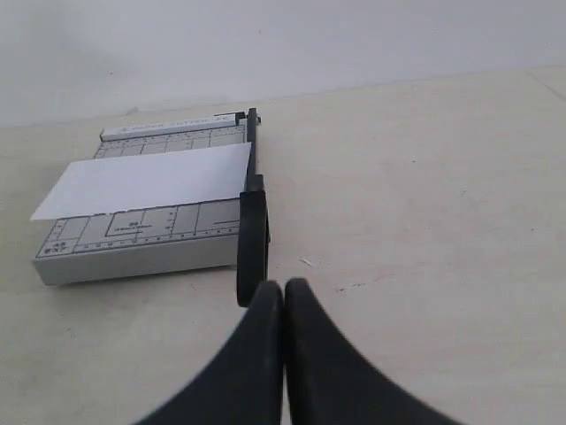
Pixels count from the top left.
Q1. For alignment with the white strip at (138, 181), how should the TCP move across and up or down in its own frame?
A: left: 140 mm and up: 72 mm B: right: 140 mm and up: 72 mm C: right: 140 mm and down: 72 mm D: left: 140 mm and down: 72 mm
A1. D: left: 140 mm and down: 72 mm

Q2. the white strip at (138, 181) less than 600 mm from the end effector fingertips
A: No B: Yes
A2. B: Yes

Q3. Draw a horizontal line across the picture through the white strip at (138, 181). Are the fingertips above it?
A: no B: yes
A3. A: no

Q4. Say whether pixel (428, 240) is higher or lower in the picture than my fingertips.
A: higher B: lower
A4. A: higher

